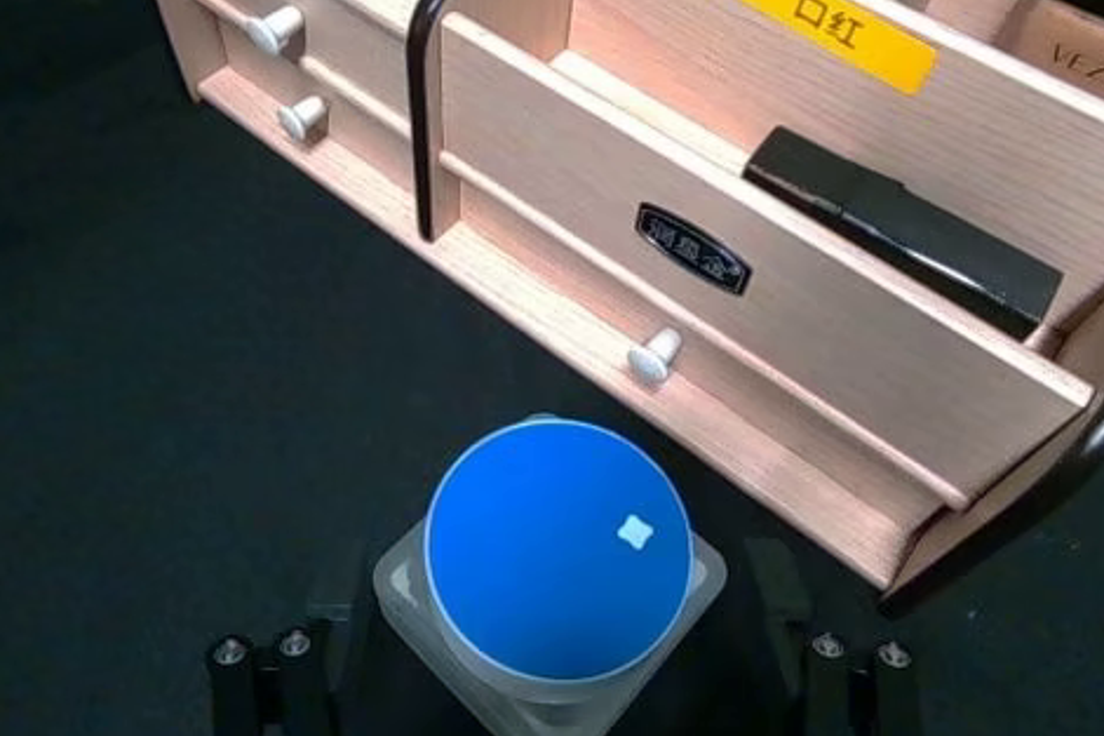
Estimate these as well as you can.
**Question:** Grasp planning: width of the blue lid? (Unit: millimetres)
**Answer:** 52 mm

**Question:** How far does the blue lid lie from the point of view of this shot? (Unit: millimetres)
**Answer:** 184 mm

